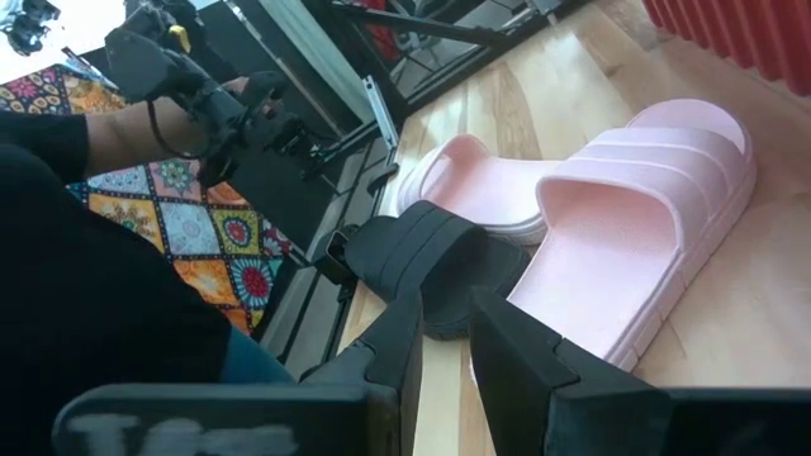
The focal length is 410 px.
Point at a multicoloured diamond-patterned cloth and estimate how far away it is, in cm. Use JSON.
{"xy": [223, 246], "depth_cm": 261.3}
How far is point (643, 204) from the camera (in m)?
0.25
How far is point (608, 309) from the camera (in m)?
0.22
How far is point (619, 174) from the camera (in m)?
0.24
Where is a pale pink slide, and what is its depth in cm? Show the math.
Location: (610, 291)
Edge pixels: (560, 165), (702, 265)
Span in pixels = sqrt((702 - 560)**2 + (265 - 165)**2) = 174 px
Real span ~ 9.8 cm
Depth = focal length * real span / span in pixels = 410 * 9.8 / 174 = 23.1 cm
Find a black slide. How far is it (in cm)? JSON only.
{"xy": [426, 251], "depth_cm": 32.4}
